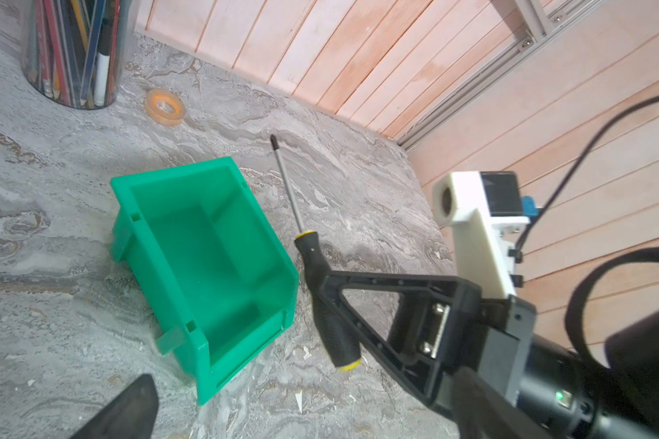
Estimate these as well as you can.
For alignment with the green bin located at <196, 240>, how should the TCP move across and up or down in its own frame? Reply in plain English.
The sideways and vertical offset from the gripper's axis to the green bin located at <196, 240> is 121 mm left and 87 mm down.
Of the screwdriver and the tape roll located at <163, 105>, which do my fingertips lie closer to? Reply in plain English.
Out of the screwdriver and the tape roll located at <163, 105>, the TCP is closer to the screwdriver.
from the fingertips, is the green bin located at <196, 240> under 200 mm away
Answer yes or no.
No
